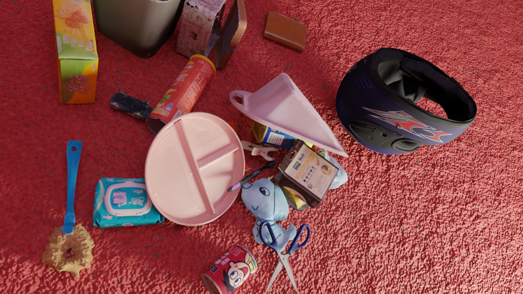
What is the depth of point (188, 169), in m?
0.747
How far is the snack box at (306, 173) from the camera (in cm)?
86.9
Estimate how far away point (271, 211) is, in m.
0.810
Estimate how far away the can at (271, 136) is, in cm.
90.8
